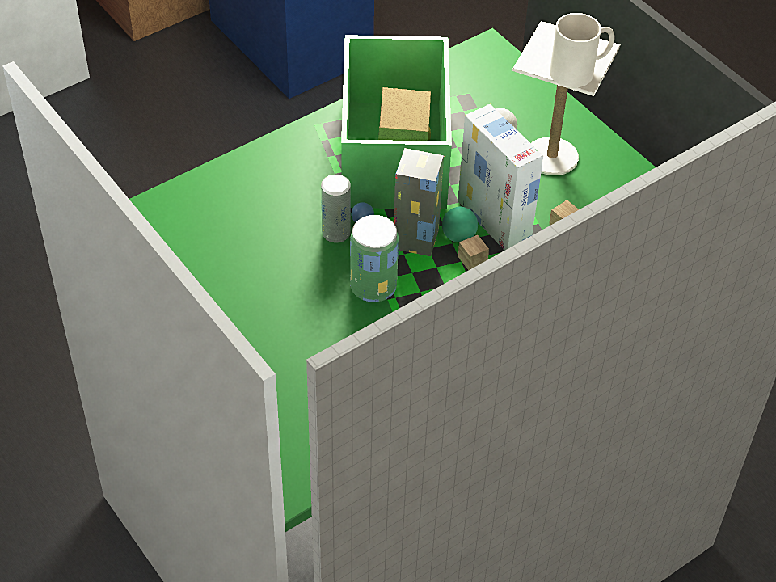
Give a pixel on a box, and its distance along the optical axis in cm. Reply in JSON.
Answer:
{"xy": [418, 200], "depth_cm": 259.3}

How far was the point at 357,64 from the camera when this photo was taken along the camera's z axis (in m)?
2.882

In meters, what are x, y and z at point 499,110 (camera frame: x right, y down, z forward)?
(0.219, -0.354, 2.861)

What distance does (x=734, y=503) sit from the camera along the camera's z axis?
342.7cm

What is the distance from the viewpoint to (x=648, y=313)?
229.9 centimetres

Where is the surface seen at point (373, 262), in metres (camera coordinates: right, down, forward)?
(-0.025, -0.050, 2.534)

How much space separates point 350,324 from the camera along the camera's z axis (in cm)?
259.0

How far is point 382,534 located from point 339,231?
2.194ft

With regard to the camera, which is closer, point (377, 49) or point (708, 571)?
point (377, 49)

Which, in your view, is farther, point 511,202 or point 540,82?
point 540,82

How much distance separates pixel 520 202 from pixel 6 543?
4.919ft

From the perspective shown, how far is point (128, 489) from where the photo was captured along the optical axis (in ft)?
10.224

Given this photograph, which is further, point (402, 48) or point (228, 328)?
point (402, 48)

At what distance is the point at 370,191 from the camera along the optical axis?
8.984ft

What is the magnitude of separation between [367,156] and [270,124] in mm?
1601

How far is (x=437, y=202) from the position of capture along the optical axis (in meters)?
2.636

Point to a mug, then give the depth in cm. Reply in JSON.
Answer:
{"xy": [577, 49], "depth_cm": 255.3}

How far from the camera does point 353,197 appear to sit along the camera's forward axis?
108.34 inches

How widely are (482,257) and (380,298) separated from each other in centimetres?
21.0
